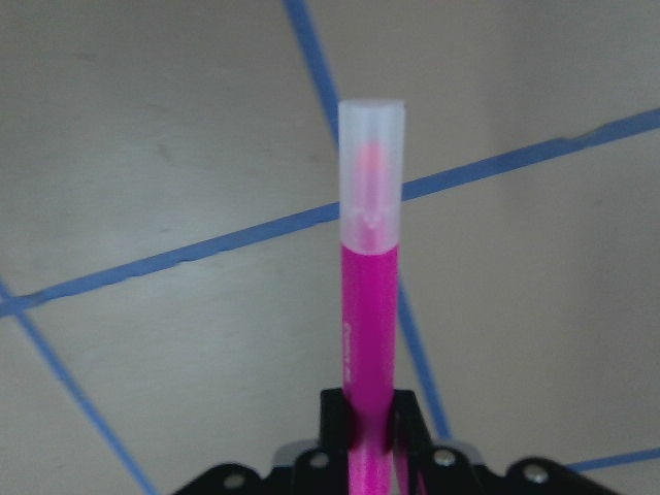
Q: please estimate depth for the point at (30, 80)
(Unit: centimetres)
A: 23.4 centimetres.
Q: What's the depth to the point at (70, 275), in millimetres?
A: 282 millimetres.
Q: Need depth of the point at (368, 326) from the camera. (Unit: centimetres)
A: 13.3 centimetres.
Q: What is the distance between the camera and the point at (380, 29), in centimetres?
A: 21.8 centimetres.
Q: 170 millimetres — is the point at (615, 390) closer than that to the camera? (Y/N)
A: N.
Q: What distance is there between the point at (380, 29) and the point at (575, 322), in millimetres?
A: 197 millimetres.
